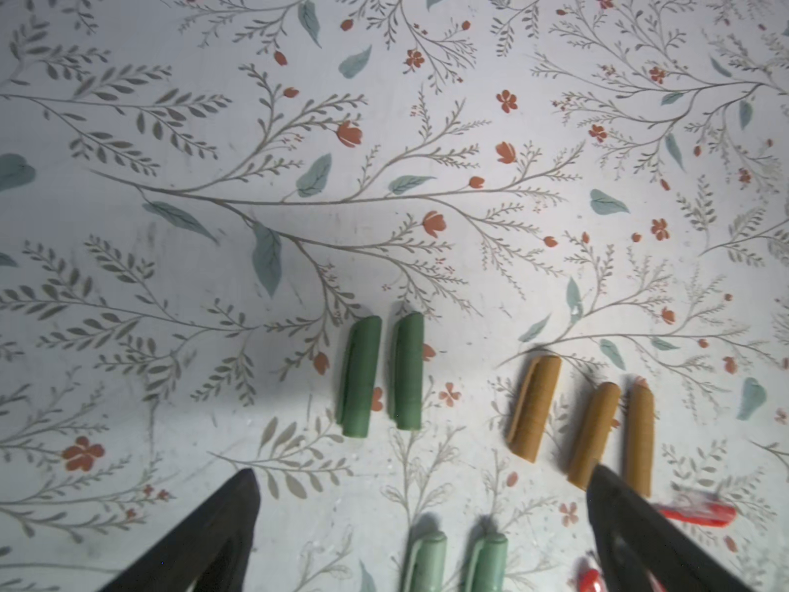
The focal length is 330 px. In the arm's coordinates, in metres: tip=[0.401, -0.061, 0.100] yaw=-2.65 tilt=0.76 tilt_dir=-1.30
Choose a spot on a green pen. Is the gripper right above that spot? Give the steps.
Green pen: pixel (366, 329)
Spot straight below the gripper: (388, 442)
Gap right in the picture: about -0.014 m
Gap up in the picture: about 0.053 m
Picture right, in the arm's axes = (cos(yaw), sin(yaw)) = (cos(-2.65), sin(-2.65)) = (-0.882, -0.472)
Picture up, in the arm's axes = (-sin(yaw), cos(yaw)) = (0.472, -0.882)
Move = gap right * picture right + gap up * picture up = -0.014 * (-0.882, -0.472) + 0.053 * (0.472, -0.882) = (0.037, -0.040) m
New position = tip + move = (0.401, -0.061) + (0.037, -0.040) = (0.438, -0.101) m
Length of the move = sqrt(0.037^2 + (-0.040)^2) = 0.054 m
Lined up (within 0.02 m)? 0.054 >= 0.02, so no
